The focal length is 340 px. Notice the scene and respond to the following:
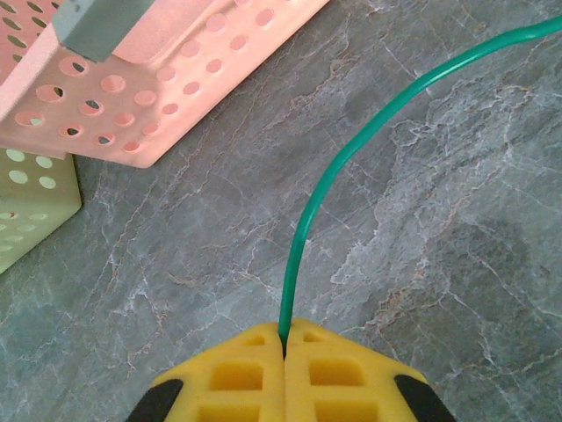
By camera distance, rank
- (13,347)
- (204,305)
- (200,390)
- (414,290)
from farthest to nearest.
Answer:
(13,347) → (204,305) → (414,290) → (200,390)

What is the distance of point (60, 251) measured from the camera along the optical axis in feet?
0.757

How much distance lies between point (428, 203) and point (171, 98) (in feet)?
0.386

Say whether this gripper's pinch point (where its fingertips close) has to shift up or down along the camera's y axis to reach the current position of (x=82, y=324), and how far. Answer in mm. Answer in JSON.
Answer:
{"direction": "down", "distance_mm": 37}

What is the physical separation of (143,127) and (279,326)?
0.397 feet

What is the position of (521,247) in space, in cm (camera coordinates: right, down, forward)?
(7.7, 1.3, 11.1)

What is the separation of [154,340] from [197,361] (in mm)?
128

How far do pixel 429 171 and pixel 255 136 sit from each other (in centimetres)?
8.0

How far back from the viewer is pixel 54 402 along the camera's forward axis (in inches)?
8.49

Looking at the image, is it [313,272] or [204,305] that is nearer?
[313,272]

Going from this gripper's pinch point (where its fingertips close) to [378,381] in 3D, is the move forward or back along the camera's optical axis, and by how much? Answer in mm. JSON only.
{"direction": "back", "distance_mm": 31}

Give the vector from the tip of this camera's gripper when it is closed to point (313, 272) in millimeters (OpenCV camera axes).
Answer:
(12, -9, 50)

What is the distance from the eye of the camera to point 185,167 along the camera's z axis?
18.5 cm

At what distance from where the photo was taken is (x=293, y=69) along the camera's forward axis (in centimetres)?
16.0

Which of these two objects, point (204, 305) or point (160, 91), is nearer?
point (160, 91)

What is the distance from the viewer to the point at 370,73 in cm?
14.2

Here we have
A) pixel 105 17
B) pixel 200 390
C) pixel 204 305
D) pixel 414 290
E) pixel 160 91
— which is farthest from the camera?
pixel 204 305

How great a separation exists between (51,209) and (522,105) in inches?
9.59

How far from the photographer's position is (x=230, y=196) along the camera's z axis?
0.168 meters

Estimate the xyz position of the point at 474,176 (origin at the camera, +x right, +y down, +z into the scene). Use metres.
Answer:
(0.066, -0.011, 0.119)

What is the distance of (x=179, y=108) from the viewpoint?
162mm

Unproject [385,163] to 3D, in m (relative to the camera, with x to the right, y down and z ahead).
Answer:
(0.040, -0.017, 0.135)

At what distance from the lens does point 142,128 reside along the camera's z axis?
0.532 feet

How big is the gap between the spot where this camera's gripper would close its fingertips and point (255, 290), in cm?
6.4

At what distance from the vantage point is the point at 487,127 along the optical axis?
0.119 metres
